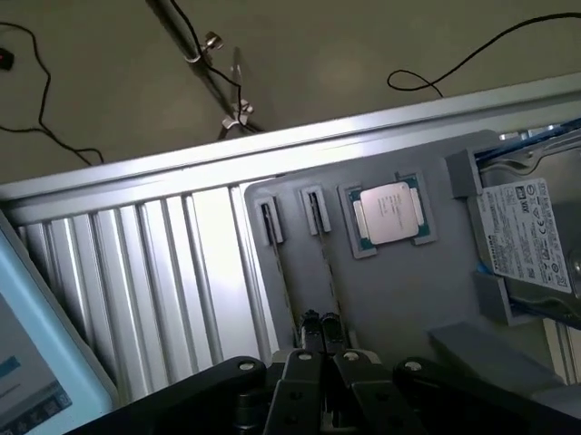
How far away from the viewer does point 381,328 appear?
27.7 centimetres

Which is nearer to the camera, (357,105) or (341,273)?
(341,273)

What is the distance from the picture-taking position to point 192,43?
0.446 m

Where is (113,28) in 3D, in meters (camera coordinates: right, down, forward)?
(-0.594, -0.653, 1.193)

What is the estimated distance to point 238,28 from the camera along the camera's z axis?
1.183 metres

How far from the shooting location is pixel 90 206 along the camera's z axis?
0.295m

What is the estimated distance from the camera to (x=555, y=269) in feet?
0.617

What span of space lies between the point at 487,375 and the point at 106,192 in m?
0.298

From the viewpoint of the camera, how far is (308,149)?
0.294 m

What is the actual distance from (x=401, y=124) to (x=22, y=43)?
1.452m

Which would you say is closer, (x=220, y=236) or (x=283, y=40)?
(x=220, y=236)

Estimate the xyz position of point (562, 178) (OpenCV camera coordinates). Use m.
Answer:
(0.131, -0.021, 0.170)

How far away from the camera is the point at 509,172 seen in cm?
21.0

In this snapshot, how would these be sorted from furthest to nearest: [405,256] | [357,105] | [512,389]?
[357,105]
[405,256]
[512,389]

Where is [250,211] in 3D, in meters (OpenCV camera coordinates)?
(-0.031, -0.008, 0.279)

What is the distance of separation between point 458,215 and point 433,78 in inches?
41.81

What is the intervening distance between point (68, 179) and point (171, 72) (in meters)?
1.026

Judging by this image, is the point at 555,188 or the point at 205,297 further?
the point at 205,297

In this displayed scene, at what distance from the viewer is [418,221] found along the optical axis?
0.267m

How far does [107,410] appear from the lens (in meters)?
0.257

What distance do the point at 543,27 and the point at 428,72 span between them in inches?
15.93

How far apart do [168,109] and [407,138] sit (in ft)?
3.501

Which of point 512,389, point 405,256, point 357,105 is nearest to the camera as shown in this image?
point 512,389
